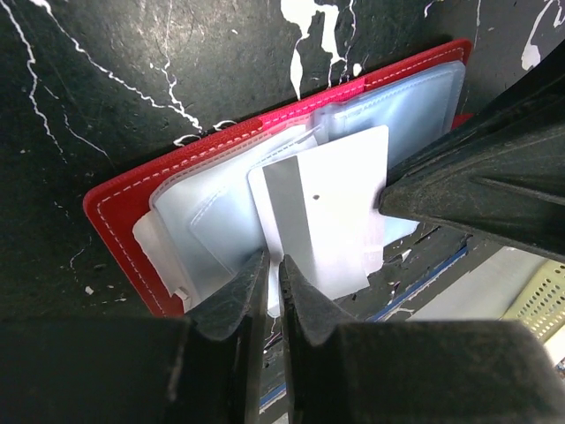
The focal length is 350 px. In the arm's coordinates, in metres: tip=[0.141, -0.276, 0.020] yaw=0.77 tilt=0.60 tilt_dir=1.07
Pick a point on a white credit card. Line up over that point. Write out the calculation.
White credit card: at (314, 196)
Where the gripper would land: (264, 249)
Error right in the image ≈ 0.016 m
Error up in the image ≈ 0.031 m
Image right, in the arm's axes = (cos(yaw), sin(yaw)) = (cos(0.77), sin(0.77)) = (0.718, 0.696)
Image up, in the arm's axes = (-sin(yaw), cos(yaw)) = (-0.696, 0.718)
Move = error right · image right + error up · image up = 0.016 · (0.718, 0.696) + 0.031 · (-0.696, 0.718) = (-0.010, 0.033) m
Target = tip + move = (0.141, -0.276) + (-0.010, 0.033) = (0.131, -0.243) m
Length of the move = √((-0.010)² + 0.033²) = 0.034 m
Lined up before moving (within 0.02 m)? 0.034 ≥ 0.02, so no
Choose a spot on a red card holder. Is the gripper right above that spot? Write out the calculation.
Red card holder: at (115, 205)
Where the gripper would land: (264, 249)
Error right in the image ≈ -0.050 m
Error up in the image ≈ 0.050 m
Image right, in the arm's axes = (cos(yaw), sin(yaw)) = (cos(0.77), sin(0.77)) = (0.718, 0.696)
Image up, in the arm's axes = (-sin(yaw), cos(yaw)) = (-0.696, 0.718)
Move = error right · image right + error up · image up = -0.050 · (0.718, 0.696) + 0.050 · (-0.696, 0.718) = (-0.071, 0.001) m
Target = tip + move = (0.141, -0.276) + (-0.071, 0.001) = (0.070, -0.275) m
Length of the move = √((-0.071)² + 0.001²) = 0.071 m
Lined up (within 0.02 m)? 0.071 ≥ 0.02, so no
